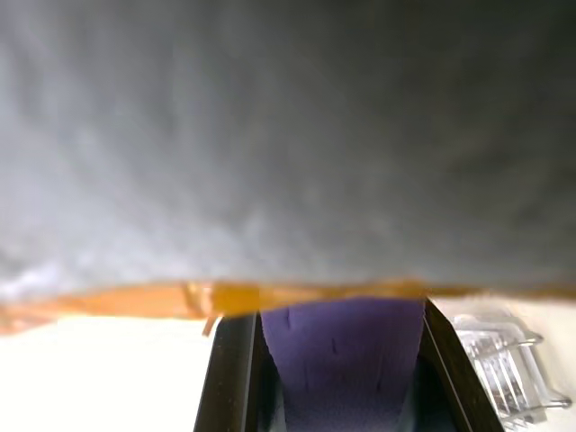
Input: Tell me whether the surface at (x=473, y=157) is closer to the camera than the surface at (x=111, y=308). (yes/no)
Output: Yes
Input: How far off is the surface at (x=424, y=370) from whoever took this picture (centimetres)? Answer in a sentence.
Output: The surface at (x=424, y=370) is at a depth of 6.4 cm.
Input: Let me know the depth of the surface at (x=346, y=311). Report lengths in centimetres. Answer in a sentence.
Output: In this image, the depth of the surface at (x=346, y=311) is roughly 6.0 cm.
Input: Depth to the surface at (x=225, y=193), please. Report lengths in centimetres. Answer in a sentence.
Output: The photo places the surface at (x=225, y=193) at a depth of 4.8 cm.
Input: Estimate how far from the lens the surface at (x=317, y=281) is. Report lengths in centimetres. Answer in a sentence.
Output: In this image, the depth of the surface at (x=317, y=281) is roughly 5.6 cm.
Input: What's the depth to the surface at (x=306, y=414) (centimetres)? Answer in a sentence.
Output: The camera is separated from the surface at (x=306, y=414) by 6.4 cm.
